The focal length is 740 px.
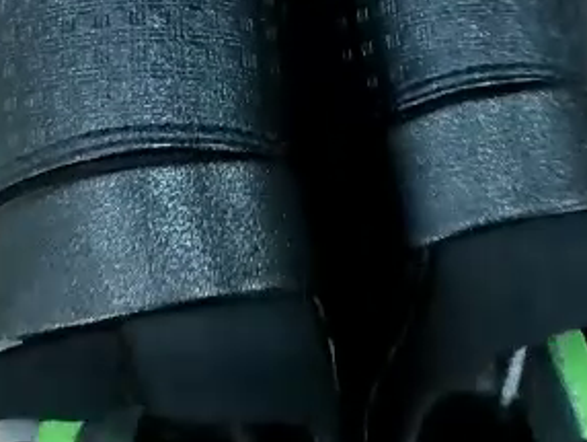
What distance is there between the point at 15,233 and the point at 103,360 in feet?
0.083

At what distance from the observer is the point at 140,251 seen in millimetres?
108

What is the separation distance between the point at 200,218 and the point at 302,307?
20 millimetres

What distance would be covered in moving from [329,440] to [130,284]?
0.038m

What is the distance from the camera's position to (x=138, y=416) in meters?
0.104

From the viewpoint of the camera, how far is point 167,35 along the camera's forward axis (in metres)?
0.113

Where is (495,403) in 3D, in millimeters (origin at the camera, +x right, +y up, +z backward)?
(33, -31, -119)

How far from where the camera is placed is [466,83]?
0.389ft

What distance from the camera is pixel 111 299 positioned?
0.106 metres

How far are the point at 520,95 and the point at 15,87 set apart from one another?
8.4 cm

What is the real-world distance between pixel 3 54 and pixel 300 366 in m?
0.071

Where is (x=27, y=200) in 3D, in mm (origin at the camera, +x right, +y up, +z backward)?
(-42, 2, -113)

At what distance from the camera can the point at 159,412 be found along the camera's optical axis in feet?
0.343

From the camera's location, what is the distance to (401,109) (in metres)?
0.121

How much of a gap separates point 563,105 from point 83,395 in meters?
0.090

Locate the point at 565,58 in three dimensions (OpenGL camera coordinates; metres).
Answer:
(0.048, 0.028, -0.123)

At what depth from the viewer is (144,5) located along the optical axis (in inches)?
4.47

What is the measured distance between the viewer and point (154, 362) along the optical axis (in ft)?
0.344
